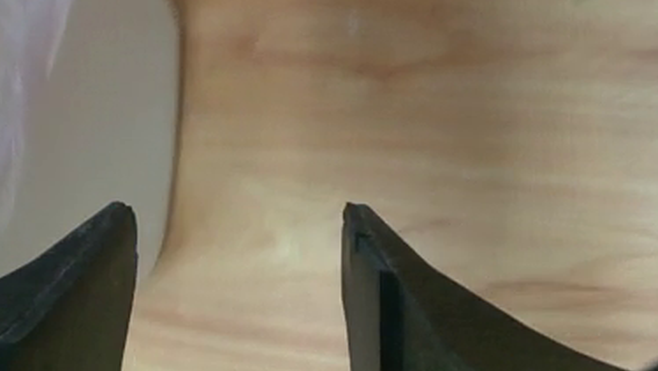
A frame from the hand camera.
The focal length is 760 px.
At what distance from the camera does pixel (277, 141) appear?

34.6 centimeters

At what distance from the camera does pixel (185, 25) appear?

35.2 centimeters

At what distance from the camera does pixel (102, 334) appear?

11.9 centimeters

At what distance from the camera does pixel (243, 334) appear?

36.9 centimeters

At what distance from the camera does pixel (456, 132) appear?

31.8 centimeters

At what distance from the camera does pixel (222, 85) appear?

35.1 centimeters

